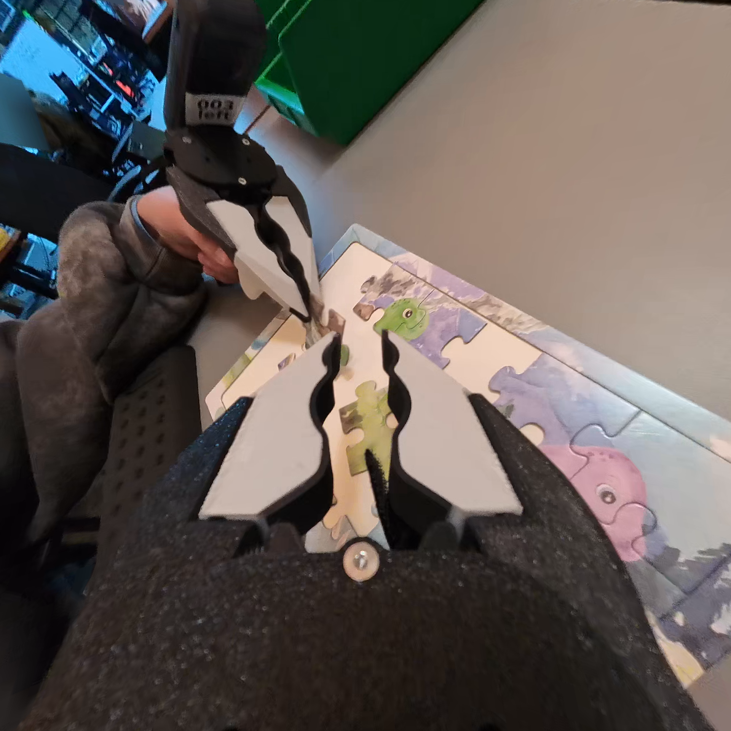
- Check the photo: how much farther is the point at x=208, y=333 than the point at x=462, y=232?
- About 125 millimetres.
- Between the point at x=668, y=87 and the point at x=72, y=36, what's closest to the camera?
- The point at x=668, y=87.
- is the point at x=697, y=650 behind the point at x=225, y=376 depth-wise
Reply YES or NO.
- NO.
